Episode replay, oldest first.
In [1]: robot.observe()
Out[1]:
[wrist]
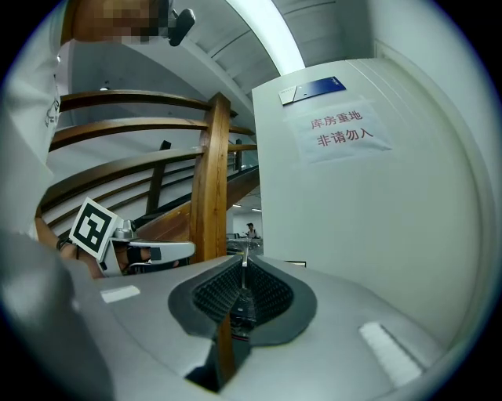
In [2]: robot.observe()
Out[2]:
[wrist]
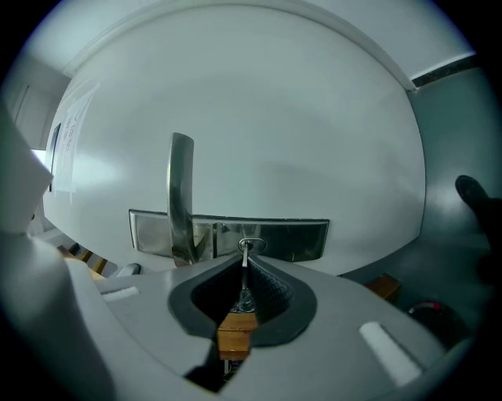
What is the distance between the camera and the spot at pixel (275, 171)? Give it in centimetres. 15.9 centimeters
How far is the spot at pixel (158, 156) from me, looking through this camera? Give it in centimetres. 14.3 centimeters
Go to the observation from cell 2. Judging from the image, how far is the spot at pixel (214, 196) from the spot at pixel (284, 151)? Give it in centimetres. 11.6 centimeters
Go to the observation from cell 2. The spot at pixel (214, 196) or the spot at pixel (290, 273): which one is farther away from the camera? the spot at pixel (214, 196)
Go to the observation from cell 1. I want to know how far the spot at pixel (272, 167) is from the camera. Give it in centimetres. 40.6 centimeters
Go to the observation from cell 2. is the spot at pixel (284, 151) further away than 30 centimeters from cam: nope
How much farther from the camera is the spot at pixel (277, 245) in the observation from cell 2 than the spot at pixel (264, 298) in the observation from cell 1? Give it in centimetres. 8.8 centimeters
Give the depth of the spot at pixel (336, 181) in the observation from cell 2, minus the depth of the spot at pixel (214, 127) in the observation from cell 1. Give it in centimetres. -53.7 centimeters
